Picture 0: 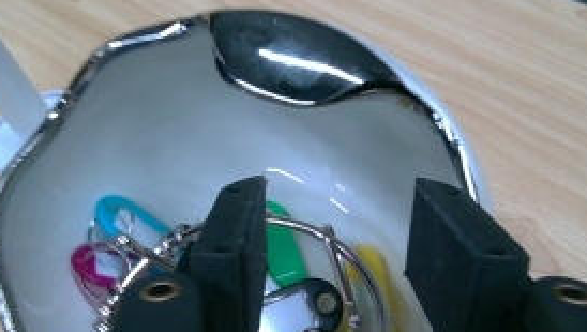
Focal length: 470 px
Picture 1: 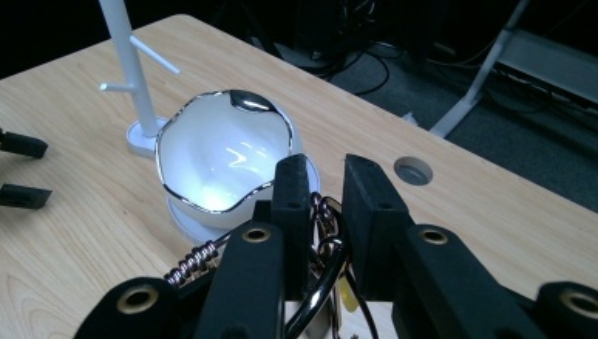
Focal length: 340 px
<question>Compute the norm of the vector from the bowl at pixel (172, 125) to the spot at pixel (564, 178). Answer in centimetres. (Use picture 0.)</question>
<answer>18.2 cm</answer>
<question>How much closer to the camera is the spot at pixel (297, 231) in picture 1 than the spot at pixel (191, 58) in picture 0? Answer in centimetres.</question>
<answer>6.0 cm</answer>
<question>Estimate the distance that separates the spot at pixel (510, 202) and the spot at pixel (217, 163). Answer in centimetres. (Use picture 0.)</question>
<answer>13.7 cm</answer>
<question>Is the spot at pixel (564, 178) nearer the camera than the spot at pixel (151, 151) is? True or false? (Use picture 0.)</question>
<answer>False</answer>
